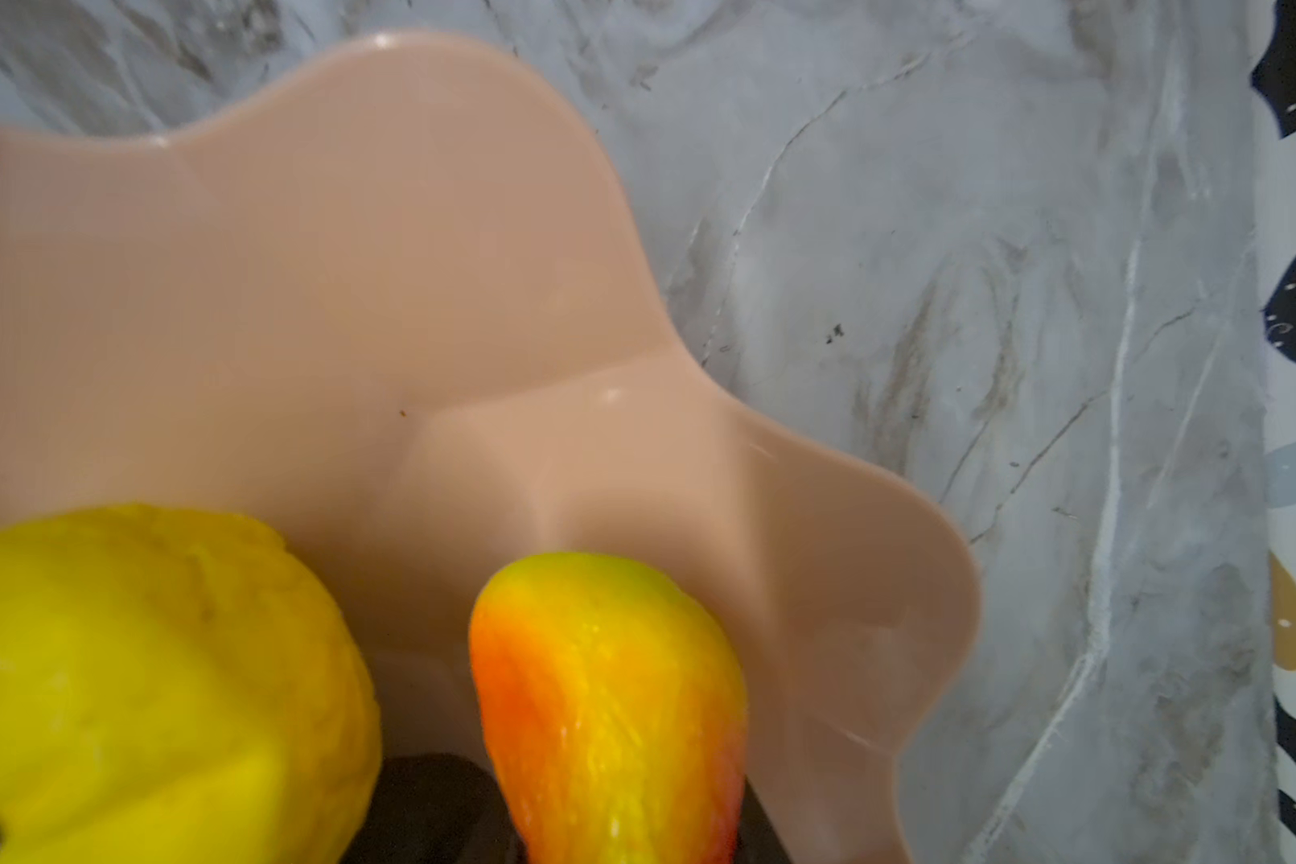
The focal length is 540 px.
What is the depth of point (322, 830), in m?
0.065
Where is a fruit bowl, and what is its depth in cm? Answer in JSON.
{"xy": [363, 250], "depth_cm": 7.6}
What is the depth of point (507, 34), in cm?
13.0
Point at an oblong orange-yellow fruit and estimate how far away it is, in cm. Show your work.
Position in the image: (606, 710)
Opposite edges: (490, 759), (744, 759)
Size in pixels = 744 − 490 = 254 px
Actual size ≈ 3.6 cm
Distance = focal length × actual size ÷ size in pixels = 540 × 3.6 ÷ 254 = 7.7 cm
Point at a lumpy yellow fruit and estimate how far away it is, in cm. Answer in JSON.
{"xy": [96, 685], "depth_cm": 5.1}
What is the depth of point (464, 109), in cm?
6.5
